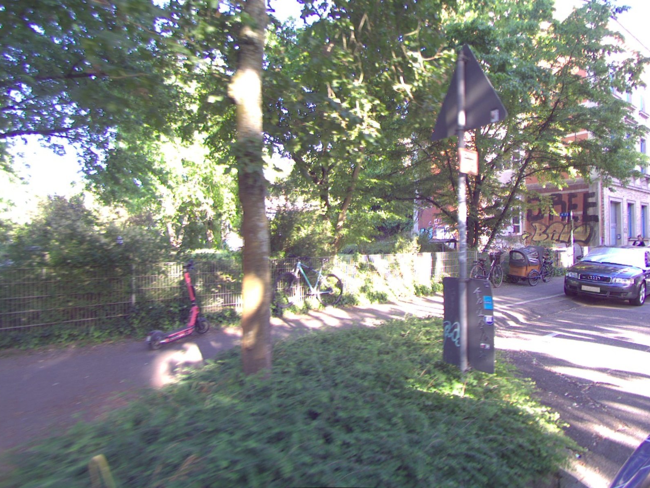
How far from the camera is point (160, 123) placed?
3676 mm

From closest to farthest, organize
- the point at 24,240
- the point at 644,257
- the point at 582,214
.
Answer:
the point at 24,240
the point at 644,257
the point at 582,214

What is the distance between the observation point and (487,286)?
497 inches

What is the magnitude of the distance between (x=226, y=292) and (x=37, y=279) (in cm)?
373

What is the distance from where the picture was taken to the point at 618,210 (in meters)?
20.1

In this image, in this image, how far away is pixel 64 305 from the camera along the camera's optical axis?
618 cm

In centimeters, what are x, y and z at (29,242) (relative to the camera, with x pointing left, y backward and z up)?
(437, -607, 3)

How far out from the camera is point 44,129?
44.1ft

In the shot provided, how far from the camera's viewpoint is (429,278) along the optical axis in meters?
12.6

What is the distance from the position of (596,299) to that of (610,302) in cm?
41

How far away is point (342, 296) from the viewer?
930 cm

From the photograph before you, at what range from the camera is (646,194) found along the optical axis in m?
22.2

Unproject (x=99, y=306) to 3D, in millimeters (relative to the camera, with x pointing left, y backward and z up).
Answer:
(3709, -6738, -991)

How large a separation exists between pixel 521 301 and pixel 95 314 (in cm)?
935

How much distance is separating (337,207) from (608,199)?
48.1 feet

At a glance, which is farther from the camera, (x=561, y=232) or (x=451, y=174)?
(x=561, y=232)

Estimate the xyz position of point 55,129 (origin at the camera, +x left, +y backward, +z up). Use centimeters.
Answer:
(896, -1360, 366)

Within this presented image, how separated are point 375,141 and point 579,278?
9.34 metres

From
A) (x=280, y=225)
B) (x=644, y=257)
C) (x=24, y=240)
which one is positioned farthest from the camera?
(x=644, y=257)

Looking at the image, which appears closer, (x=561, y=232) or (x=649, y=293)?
(x=649, y=293)

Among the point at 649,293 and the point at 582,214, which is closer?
the point at 649,293

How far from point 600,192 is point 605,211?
901mm

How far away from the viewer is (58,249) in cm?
609
